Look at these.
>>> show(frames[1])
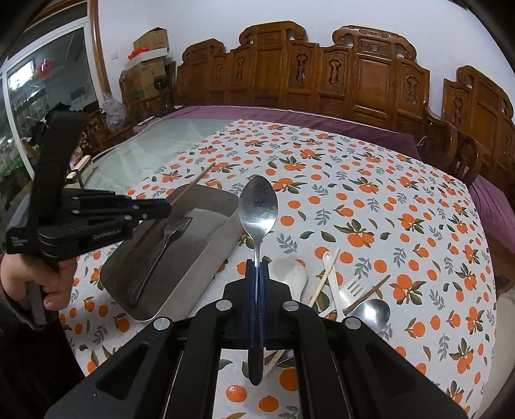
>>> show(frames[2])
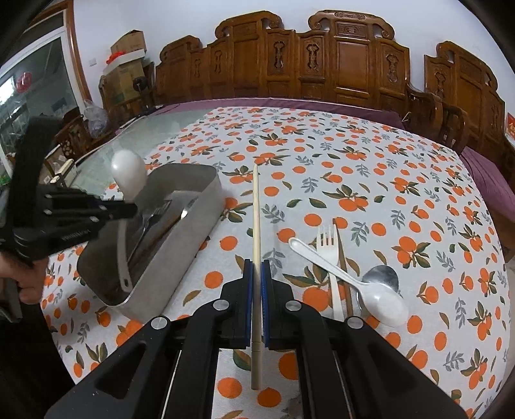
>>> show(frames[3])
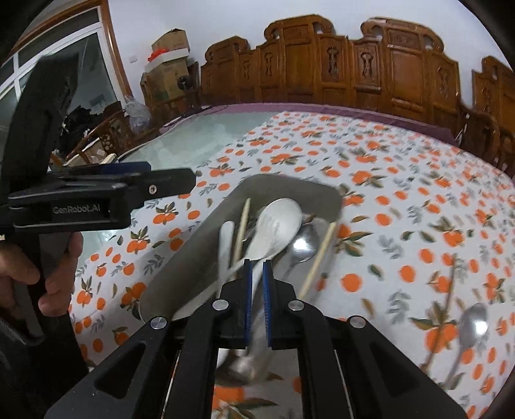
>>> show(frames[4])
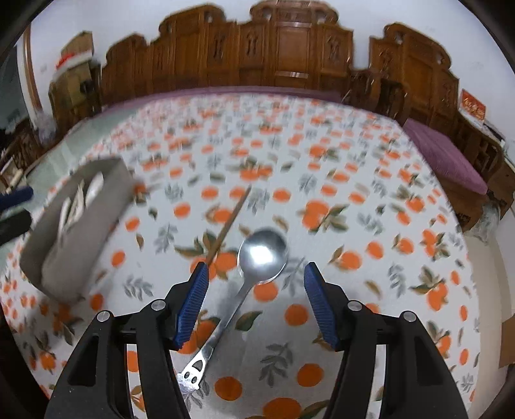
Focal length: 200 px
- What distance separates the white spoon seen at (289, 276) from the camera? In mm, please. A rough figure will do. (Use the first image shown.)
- 231 millimeters
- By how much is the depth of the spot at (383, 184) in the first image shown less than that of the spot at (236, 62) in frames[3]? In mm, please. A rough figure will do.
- 918 millimeters
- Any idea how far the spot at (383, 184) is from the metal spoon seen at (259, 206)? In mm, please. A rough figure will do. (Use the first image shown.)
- 344 millimeters
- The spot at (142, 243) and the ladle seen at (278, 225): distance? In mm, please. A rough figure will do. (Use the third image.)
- 216 millimeters
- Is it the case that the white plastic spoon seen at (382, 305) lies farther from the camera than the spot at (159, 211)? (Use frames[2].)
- no
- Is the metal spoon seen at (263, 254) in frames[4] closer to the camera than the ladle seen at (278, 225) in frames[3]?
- yes
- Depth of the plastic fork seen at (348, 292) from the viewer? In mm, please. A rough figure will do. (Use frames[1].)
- 210 millimeters
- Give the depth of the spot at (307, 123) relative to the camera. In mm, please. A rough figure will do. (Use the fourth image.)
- 375 millimeters
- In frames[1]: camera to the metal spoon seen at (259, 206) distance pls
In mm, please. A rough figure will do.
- 142 millimeters
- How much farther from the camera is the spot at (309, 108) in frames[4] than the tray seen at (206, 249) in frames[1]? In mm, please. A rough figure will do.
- 230 millimeters
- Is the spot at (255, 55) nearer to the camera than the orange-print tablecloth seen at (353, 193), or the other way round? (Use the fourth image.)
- the orange-print tablecloth seen at (353, 193)
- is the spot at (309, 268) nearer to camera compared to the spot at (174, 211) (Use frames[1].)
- yes
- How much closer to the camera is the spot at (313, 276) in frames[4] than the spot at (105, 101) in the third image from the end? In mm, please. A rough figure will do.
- 1187 millimeters
